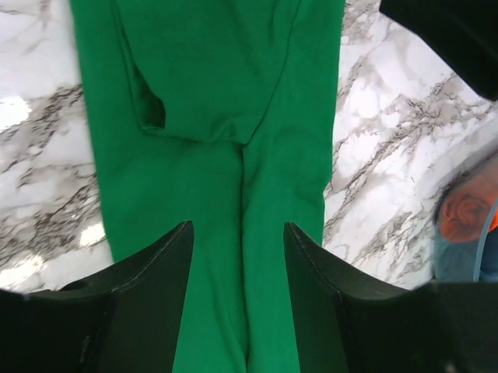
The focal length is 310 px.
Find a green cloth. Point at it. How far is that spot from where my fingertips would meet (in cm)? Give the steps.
Where the fingertips would meet: pixel (237, 228), depth ≈ 14.9 cm
Green cloth: pixel (237, 73), depth ≈ 22.1 cm
Forward = object depth - fingertip depth = 22.1 - 14.9 = 7.2 cm
Right of the fingertips ≈ -0.3 cm
Down from the fingertips ≈ -10.4 cm
Total distance = sqrt(forward^2 + right^2 + down^2) = sqrt(7.2^2 + (-0.3)^2 + (-10.4)^2) = 12.7 cm
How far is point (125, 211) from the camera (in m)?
0.21
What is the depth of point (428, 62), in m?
0.35
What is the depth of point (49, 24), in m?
0.17
